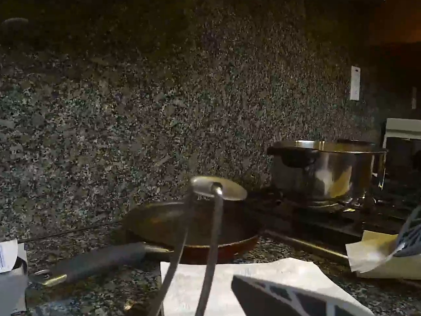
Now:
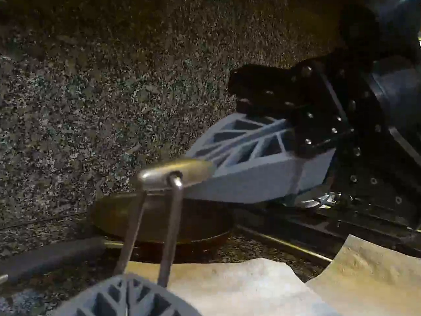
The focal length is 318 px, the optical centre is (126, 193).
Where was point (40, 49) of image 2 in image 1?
[76, 72]
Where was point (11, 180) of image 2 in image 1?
[52, 193]
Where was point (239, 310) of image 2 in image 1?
hidden
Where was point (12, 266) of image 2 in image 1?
[68, 268]
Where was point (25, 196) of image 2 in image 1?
[64, 207]
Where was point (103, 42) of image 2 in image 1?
[133, 62]
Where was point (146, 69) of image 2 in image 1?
[172, 85]
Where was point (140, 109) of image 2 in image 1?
[168, 123]
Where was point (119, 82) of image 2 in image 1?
[148, 98]
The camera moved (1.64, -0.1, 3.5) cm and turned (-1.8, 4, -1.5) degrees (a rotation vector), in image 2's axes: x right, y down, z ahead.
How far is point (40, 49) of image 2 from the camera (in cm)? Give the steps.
Same point in image 1: (76, 72)
Lens distortion: too large to triangulate
Depth: about 44.5 cm
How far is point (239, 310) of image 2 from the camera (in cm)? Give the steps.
Same point in image 1: hidden, so can't triangulate
Depth: about 22.7 cm
